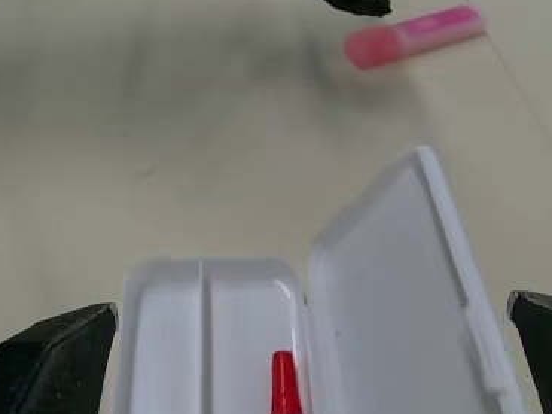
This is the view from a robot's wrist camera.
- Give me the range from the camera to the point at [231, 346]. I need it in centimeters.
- About 26.6 cm from the camera.
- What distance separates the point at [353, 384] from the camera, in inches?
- I'd say 9.2 in.
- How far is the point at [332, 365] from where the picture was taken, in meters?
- It's 0.249 m away.
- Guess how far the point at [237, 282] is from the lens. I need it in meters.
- About 0.290 m from the camera.
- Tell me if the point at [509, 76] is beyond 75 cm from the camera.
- no
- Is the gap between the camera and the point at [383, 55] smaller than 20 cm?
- no
